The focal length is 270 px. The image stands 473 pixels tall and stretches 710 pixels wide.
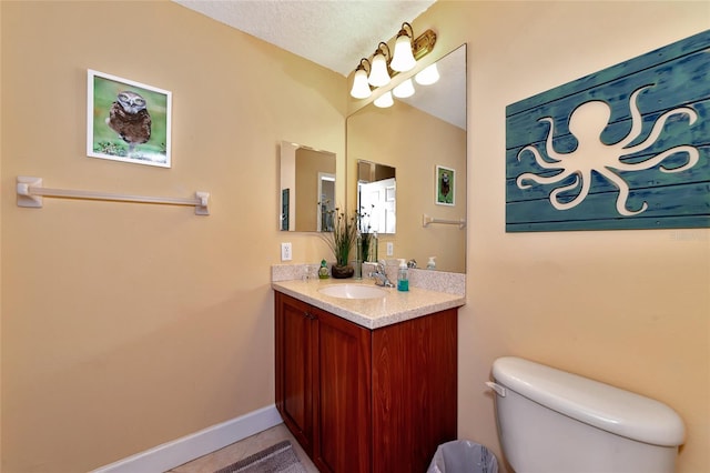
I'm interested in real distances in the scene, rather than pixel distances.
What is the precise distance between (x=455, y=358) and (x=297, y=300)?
0.83m

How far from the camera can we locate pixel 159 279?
1.35 meters

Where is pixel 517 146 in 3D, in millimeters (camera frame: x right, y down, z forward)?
(657, -366, 1073)

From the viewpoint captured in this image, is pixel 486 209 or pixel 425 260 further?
pixel 425 260

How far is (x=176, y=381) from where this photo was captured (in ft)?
4.58

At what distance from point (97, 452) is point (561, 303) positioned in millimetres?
2081

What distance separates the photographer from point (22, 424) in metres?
1.09

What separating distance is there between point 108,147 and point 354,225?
1396 millimetres

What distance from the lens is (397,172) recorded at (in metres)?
1.72

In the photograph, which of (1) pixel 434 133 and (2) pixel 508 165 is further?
(1) pixel 434 133

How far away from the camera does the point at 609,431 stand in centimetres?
69

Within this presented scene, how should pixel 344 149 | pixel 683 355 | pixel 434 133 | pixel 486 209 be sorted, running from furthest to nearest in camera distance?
1. pixel 344 149
2. pixel 434 133
3. pixel 486 209
4. pixel 683 355

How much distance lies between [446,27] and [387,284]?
138 cm

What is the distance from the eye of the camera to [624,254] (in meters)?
0.83

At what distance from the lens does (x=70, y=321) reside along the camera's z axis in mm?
1164

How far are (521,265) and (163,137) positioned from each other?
5.84 feet

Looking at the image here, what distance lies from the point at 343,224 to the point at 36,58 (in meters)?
1.65

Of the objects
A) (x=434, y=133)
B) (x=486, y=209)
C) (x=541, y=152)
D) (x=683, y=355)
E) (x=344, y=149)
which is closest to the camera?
(x=683, y=355)

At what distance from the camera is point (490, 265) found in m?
1.16

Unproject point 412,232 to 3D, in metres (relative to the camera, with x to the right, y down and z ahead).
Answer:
(0.34, -0.02, 1.59)

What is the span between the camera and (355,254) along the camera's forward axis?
194cm

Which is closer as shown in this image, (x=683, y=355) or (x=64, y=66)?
(x=683, y=355)

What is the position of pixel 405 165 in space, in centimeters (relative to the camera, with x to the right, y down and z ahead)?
(32, -44, 166)
